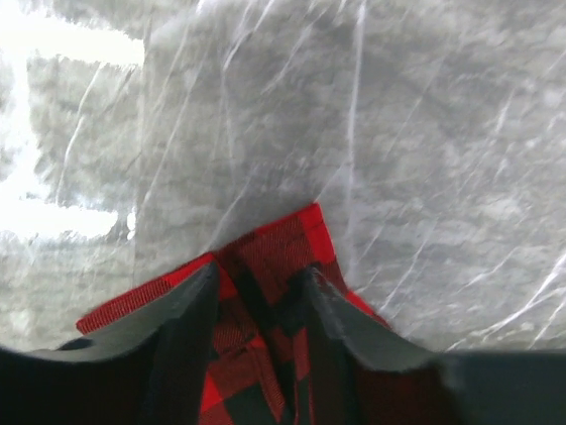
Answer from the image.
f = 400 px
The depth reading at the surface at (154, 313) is 9.3 cm.
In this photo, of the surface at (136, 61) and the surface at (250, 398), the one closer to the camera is the surface at (136, 61).
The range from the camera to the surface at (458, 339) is 19.8 cm.
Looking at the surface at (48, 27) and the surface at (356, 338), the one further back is the surface at (48, 27).
